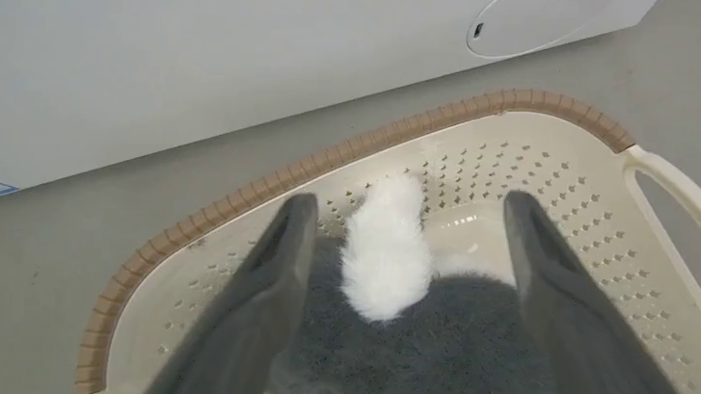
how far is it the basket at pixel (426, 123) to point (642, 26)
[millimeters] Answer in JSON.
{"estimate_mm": 312}

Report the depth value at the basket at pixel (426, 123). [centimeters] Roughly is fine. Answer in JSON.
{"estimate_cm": 25}

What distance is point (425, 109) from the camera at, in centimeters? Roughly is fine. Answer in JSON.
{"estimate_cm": 41}

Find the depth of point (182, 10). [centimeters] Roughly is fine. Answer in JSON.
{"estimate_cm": 26}

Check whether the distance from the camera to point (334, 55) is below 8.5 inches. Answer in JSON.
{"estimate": false}

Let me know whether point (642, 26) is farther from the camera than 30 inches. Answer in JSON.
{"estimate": false}

